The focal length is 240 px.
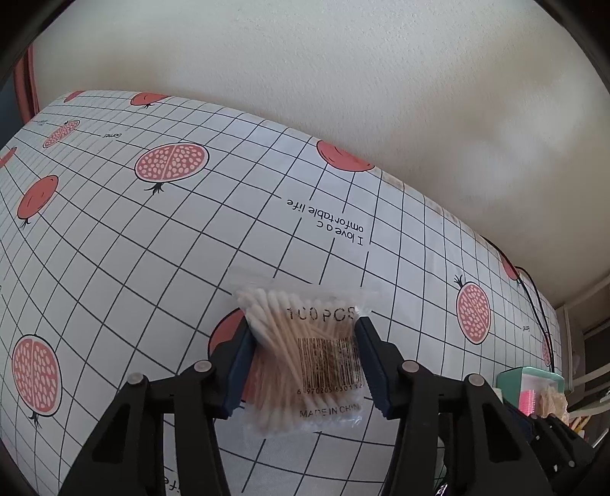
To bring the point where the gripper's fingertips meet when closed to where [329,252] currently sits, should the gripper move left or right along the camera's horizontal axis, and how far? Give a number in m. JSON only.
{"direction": "right", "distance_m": 0.020}

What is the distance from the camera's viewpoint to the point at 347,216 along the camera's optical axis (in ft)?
0.630

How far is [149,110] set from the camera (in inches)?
8.17

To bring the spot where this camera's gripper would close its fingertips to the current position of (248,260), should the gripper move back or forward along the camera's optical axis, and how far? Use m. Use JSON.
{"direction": "forward", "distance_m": 0.021}

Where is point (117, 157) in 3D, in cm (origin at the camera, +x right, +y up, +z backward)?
(-18.5, 10.5, -16.4)

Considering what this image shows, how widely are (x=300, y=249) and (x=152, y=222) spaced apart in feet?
0.366

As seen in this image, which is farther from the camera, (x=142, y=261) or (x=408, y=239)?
(x=408, y=239)

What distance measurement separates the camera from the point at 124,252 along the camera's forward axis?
12.9cm

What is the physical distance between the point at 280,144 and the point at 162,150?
0.120 meters

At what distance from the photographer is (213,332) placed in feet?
0.405

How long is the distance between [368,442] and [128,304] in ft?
0.564

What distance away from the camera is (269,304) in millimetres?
112

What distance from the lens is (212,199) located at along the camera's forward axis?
0.167m

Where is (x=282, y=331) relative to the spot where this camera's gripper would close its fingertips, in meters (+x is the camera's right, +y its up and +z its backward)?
(-0.008, 0.003, 0.027)

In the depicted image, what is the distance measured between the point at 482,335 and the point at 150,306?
10.97 inches

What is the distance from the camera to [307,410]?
0.089 metres

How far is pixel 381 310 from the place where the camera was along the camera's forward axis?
15.9 centimetres

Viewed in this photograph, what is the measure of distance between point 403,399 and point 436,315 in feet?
0.434

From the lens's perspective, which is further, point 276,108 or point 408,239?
point 276,108

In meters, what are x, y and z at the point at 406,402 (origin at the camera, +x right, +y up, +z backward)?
(0.034, -0.045, -0.061)

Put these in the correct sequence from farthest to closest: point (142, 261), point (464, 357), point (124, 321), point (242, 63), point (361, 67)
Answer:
point (242, 63) > point (361, 67) > point (464, 357) > point (142, 261) > point (124, 321)

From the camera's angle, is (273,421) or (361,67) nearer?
(273,421)

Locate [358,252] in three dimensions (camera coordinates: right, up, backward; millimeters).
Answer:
(43, 8, -177)

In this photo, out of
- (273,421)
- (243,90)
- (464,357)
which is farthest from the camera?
(243,90)

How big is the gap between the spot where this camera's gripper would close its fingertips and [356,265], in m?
0.066

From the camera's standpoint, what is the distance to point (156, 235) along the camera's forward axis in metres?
0.141

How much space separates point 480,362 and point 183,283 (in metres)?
0.257
